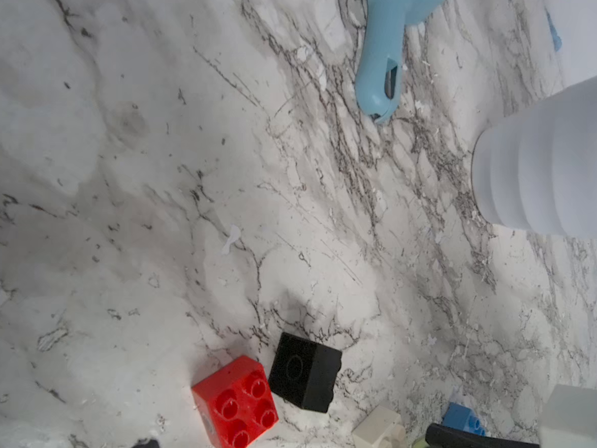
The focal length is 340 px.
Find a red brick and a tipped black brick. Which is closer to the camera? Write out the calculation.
Red brick: at (239, 406), depth: about 16.0 cm
Tipped black brick: at (305, 370), depth: about 18.2 cm
Compare the depths: 16.0 < 18.2
Closer: red brick
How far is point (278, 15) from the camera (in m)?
0.19
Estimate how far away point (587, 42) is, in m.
0.42
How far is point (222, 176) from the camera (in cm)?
17.7
